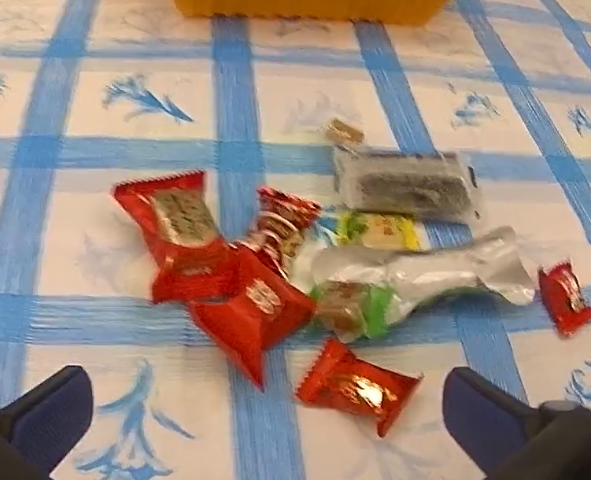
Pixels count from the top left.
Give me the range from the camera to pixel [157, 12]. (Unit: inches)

16.6 in

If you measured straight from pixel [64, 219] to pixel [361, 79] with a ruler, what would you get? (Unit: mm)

232 mm

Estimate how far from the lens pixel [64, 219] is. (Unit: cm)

28.9 cm

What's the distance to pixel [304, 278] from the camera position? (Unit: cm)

29.2 cm

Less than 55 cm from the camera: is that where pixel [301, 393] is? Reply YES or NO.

YES

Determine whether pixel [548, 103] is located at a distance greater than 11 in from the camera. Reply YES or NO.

YES

